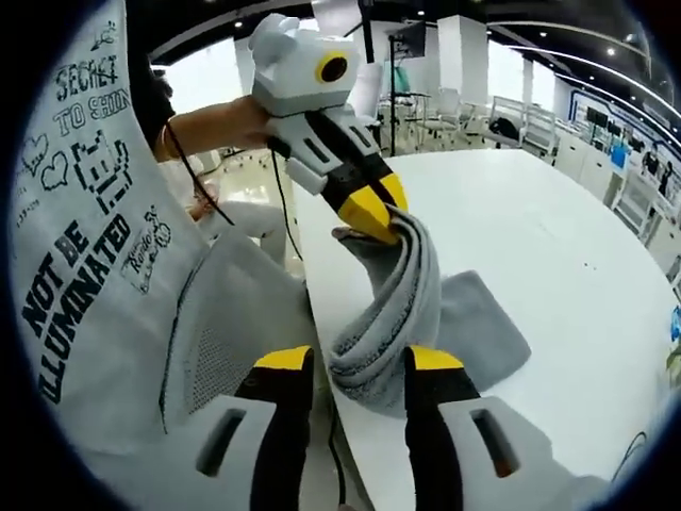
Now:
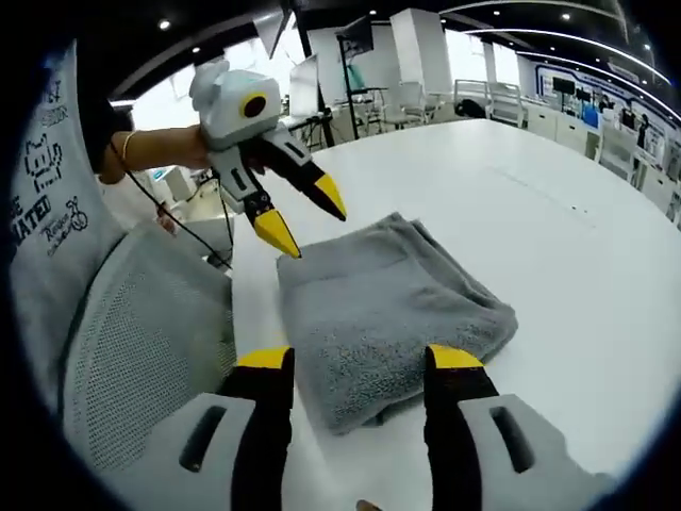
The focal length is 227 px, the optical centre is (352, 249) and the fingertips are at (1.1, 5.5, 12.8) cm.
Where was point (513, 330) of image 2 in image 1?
[526, 357]
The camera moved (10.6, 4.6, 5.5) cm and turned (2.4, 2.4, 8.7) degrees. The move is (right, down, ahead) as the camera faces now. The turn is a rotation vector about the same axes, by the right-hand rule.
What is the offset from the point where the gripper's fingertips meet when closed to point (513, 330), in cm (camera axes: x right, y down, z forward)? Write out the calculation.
Match in image 1: (526, 357)
Lens distortion: too large to triangulate
Depth ≈ 14.5 cm
Right of the camera ≈ 13.4 cm
Down from the camera ≈ 6.8 cm
Offset = (right, down, depth) - fingertips = (13.4, 6.8, 14.5) - (1.1, 5.5, 12.8) = (12.3, 1.3, 1.7) cm
Between the fingers? no
